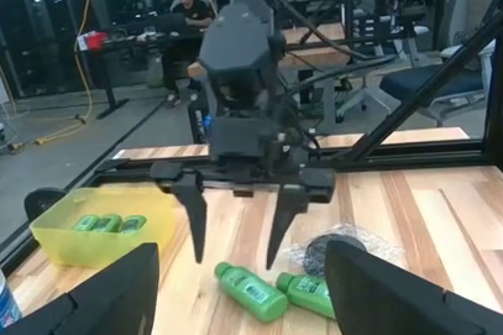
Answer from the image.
If you cut the photo in half but wanted to keep the yellow container near <85, 249>, which half would you keep, left or right?
left
Hit the yellow container near <85, 249> from its left side, as seen in the image: would it move toward the picture's middle?
yes
